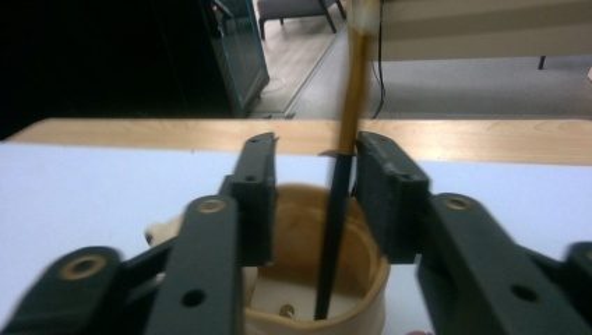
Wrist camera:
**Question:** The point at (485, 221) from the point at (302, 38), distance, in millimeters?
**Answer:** Somewhere around 3205 mm.

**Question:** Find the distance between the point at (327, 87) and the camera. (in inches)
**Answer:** Estimated at 78.5 in.

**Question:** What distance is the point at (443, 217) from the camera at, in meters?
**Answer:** I'd say 0.068 m.

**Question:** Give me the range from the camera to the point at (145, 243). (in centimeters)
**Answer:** 23.4 cm or so.

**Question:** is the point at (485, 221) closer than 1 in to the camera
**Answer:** no

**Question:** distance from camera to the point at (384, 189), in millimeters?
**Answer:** Depth: 83 mm.

